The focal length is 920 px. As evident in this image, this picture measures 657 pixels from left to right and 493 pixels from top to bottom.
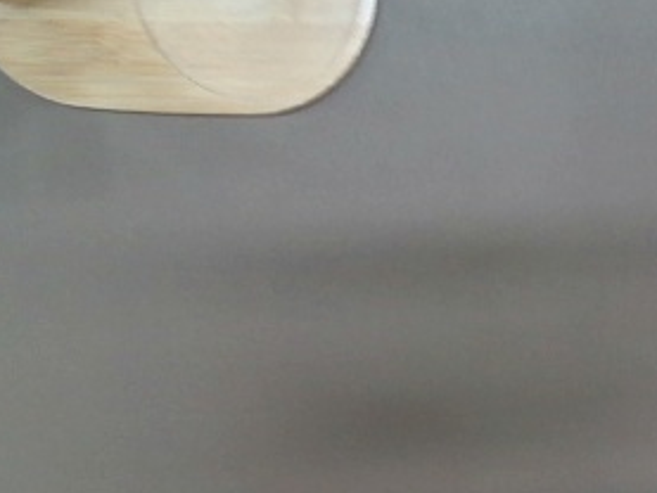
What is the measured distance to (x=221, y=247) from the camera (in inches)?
21.70

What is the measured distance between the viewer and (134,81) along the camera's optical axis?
536 millimetres

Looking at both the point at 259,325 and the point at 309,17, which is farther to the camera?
the point at 259,325

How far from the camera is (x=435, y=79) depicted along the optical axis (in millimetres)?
512

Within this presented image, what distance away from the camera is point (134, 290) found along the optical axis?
1.854ft

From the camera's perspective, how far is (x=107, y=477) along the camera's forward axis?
23.36 inches

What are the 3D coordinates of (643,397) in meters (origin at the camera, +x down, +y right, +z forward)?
(0.090, 0.189, 0.527)

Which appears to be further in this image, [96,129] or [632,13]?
[96,129]

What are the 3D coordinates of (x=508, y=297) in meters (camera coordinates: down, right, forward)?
(0.030, 0.105, 0.529)

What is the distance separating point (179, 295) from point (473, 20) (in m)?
0.231

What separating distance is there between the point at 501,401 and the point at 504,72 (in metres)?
0.192

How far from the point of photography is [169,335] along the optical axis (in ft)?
1.862

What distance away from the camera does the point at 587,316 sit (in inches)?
20.60

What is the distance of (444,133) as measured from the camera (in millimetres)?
517

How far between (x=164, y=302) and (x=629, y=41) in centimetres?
30.4

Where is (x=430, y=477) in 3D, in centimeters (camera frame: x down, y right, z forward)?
(14.3, 6.3, 55.9)

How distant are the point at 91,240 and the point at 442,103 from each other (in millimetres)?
218

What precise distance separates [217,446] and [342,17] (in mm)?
266

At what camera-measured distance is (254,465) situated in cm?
57.6

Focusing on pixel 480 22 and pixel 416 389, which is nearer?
pixel 480 22

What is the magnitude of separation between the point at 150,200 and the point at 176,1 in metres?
0.110
